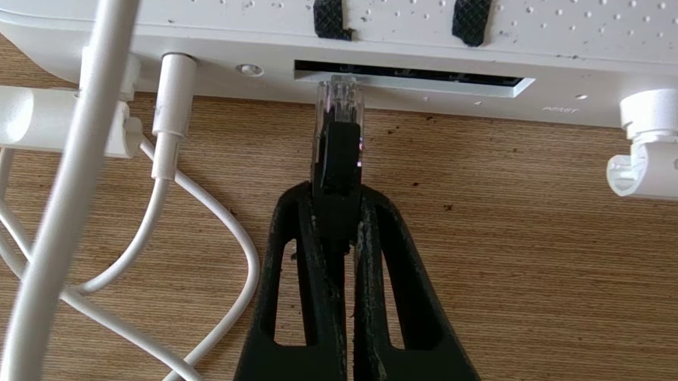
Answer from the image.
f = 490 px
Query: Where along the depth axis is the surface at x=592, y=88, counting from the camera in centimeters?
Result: 13.0
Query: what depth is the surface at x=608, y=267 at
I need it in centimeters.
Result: 14.9
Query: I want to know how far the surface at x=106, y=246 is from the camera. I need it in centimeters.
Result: 13.9
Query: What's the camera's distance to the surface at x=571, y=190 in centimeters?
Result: 15.3
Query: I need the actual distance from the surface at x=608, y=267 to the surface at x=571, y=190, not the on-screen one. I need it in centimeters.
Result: 2.5
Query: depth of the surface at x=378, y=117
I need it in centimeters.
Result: 15.3
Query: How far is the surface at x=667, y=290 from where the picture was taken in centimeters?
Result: 14.9
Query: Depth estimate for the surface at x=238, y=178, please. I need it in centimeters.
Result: 14.6
